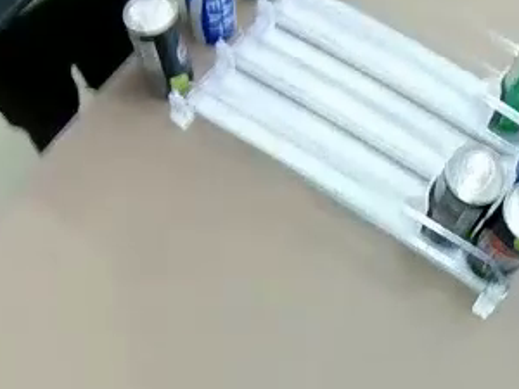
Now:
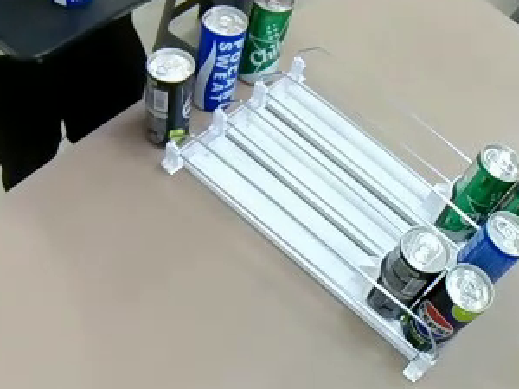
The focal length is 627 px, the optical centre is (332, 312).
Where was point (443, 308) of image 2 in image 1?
[505, 239]
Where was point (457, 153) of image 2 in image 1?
[501, 41]
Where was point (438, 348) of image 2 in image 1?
[507, 279]
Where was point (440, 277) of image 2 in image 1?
[497, 204]
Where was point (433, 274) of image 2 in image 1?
[488, 203]
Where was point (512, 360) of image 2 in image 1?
out of view
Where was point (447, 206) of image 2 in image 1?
[495, 112]
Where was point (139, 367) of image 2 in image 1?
[181, 351]
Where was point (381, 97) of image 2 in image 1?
out of view
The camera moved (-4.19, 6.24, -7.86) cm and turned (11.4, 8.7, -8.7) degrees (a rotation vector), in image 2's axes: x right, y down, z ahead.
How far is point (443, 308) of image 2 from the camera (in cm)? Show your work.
Same point in image 1: (505, 239)
Lens distortion: too large to triangulate
Depth by eye ≈ 60.2 cm
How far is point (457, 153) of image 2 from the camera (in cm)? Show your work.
Same point in image 1: (501, 41)
Lens distortion: too large to triangulate
Depth by eye ≈ 83.5 cm
